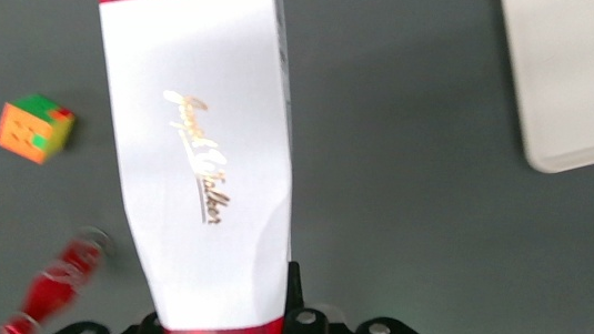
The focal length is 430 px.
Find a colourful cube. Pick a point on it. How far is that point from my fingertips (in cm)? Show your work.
Where the fingertips would meet: at (241, 278), depth ≈ 16.3 cm
Colourful cube: at (33, 125), depth ≈ 50.4 cm
Forward = object depth − fingertip depth = 50.4 − 16.3 = 34.1 cm
Right of the fingertips ≈ -26.9 cm
Down from the fingertips ≈ -6.9 cm
Distance = √(forward² + right² + down²) = √(34.1² + (-26.9)² + (-6.9)²) = 44.0 cm
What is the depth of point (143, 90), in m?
0.091
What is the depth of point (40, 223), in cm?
60.8
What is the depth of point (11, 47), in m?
0.533
